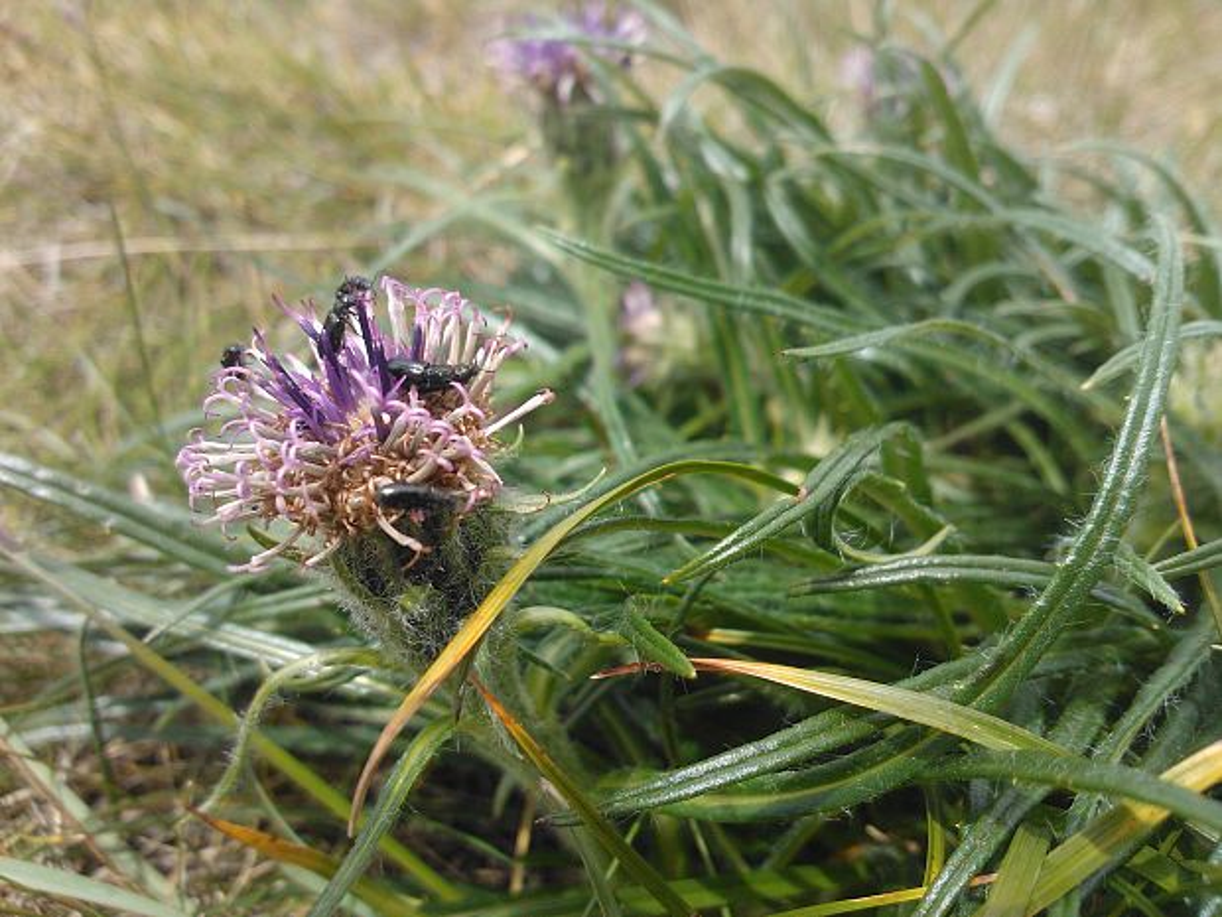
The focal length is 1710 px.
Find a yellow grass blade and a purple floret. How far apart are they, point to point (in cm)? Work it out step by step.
Yellow grass blade: at (511, 590), depth: about 13.9 cm
Purple floret: at (351, 421), depth: about 14.2 cm
Difference in the image plane: about 1.9 cm
Depth difference = 14.2 - 13.9 = 0.3 cm
Total distance = sqrt(difference in the image plane^2 + depth difference^2) = sqrt(1.9^2 + 0.3^2) = 1.9 cm
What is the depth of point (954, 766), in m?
0.144
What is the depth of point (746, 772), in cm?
14.2
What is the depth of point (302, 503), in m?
0.139
